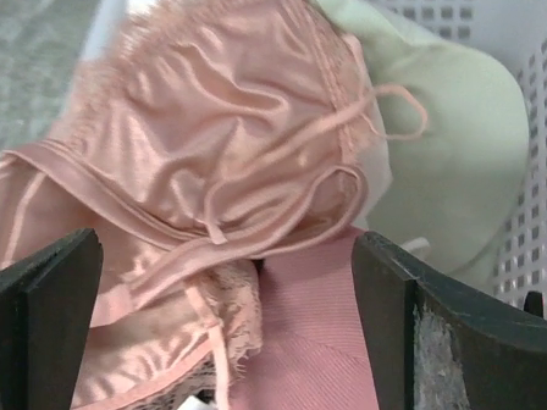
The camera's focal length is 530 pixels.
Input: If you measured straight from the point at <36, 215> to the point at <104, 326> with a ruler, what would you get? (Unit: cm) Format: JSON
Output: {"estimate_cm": 6.3}
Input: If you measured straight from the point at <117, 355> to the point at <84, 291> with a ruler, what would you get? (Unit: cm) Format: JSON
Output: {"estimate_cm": 12.0}
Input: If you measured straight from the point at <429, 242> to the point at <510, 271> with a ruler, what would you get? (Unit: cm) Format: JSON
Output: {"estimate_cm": 4.1}
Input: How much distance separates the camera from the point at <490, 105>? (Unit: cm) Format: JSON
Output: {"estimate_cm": 26.8}
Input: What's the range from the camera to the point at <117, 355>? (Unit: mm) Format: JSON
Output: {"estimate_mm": 241}
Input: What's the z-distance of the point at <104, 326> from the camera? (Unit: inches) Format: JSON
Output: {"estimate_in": 9.7}
